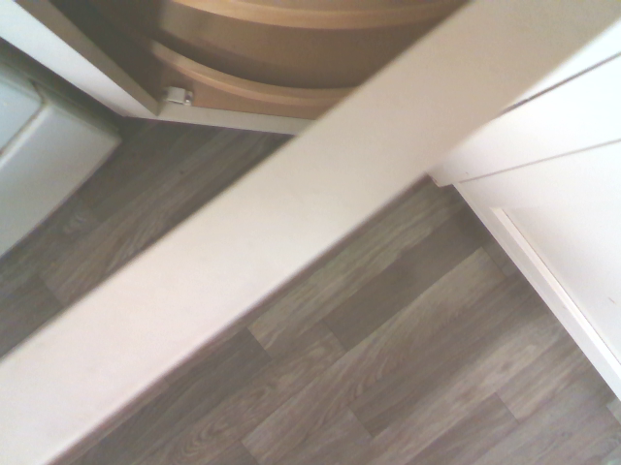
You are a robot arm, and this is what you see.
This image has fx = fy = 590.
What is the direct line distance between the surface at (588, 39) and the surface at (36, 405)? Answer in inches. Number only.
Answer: 4.6
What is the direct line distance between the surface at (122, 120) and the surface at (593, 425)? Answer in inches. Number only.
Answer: 33.5
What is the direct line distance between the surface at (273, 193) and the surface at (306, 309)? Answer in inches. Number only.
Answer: 31.4
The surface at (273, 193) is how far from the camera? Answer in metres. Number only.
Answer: 0.104
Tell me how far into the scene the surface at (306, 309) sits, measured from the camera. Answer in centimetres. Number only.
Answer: 89.2
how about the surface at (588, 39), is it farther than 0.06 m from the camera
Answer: Yes.
